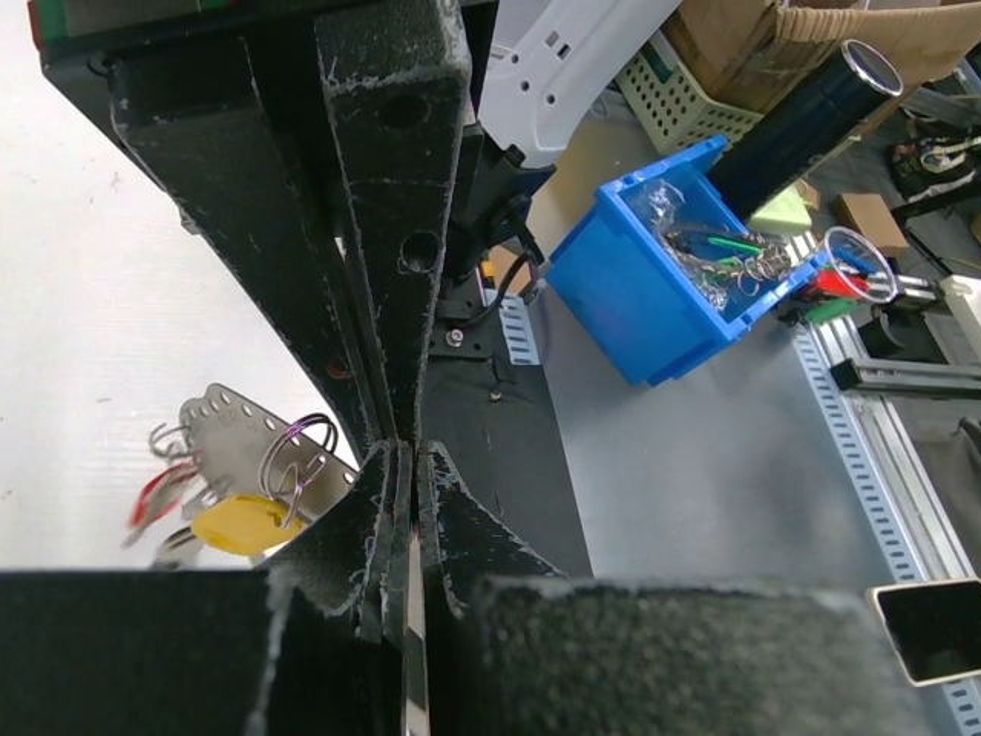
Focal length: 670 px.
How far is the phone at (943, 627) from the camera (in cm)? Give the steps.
Real size ≈ 8.2 cm
Opposite edges: (934, 582), (954, 678)
Apparent size = √((954 - 934)² + (678 - 582)²) = 98 px
Distance from the camera = focal length × real size / apparent size = 670 × 8.2 / 98 = 56.1 cm
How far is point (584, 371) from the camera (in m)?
0.57
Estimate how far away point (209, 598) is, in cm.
3.3
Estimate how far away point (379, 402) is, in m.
0.15
